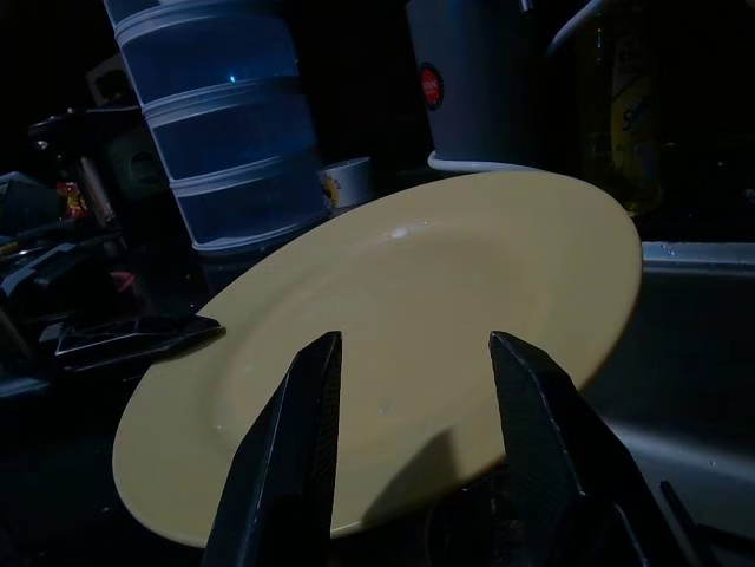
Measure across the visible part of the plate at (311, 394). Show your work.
True size ≈ 18.8 cm
Edges: (119, 491), (635, 232)
Apparent size = √((635 - 119)² + (491 - 232)²) = 577 px
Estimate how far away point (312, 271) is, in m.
0.277
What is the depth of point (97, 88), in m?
1.101
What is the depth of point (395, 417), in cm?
15.2
